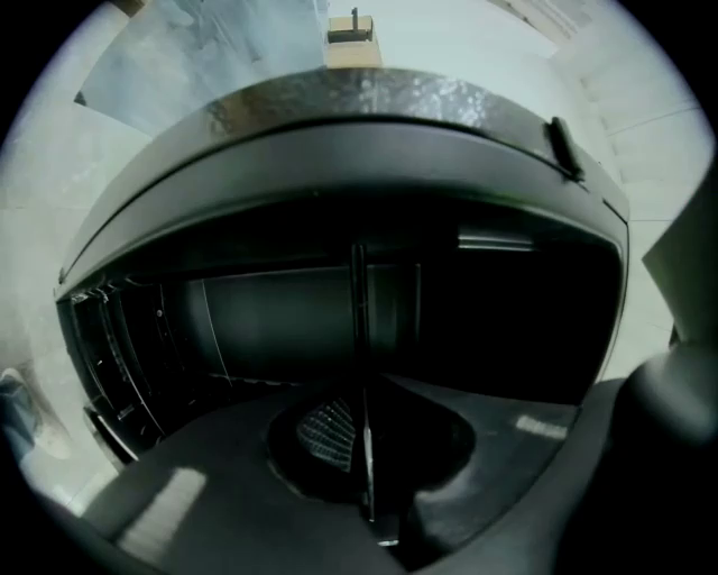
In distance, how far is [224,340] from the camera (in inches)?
12.56

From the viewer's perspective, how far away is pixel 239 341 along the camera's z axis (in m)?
0.320

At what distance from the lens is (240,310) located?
306mm
